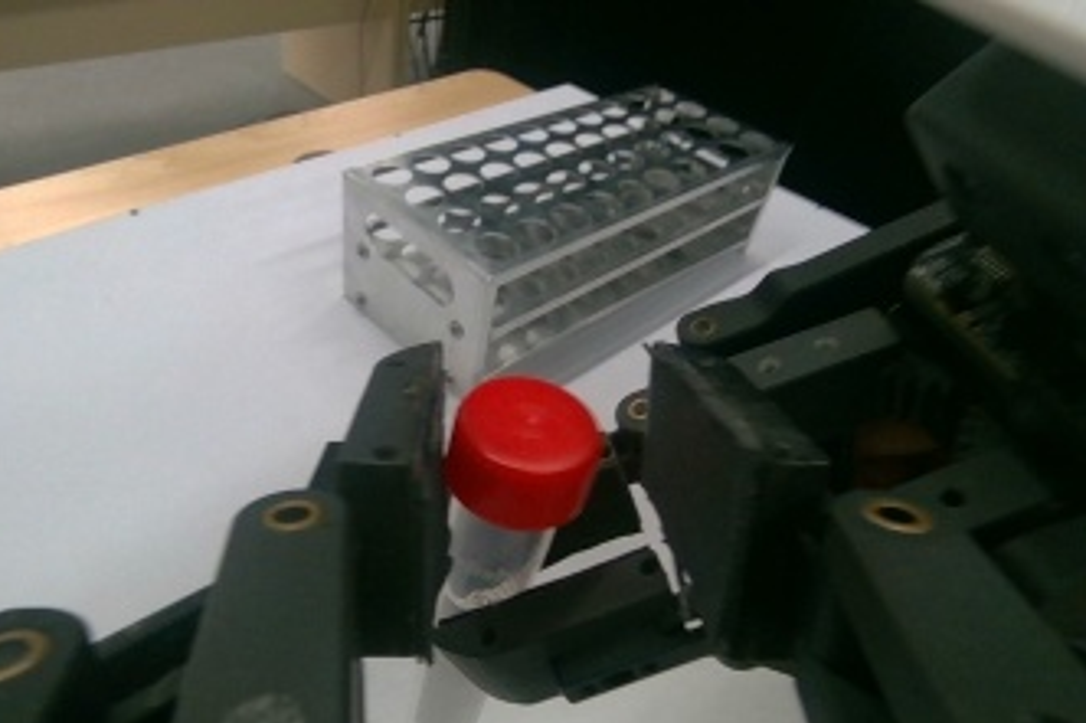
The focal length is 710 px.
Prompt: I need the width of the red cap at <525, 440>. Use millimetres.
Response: around 20 mm

